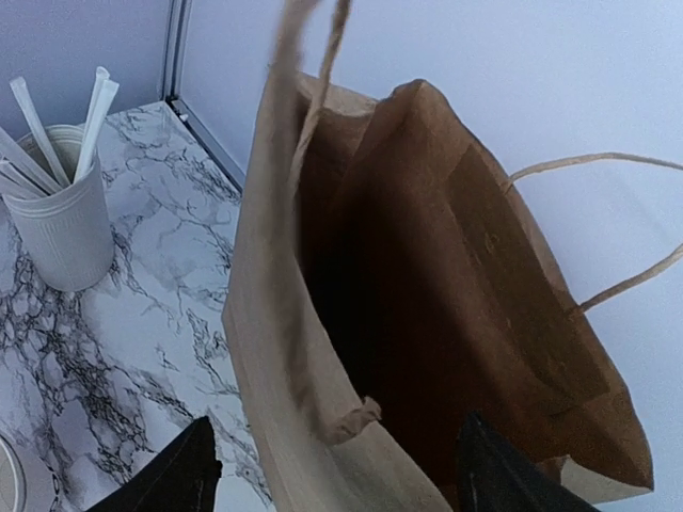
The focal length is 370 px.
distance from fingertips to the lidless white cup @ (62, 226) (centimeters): 31.7
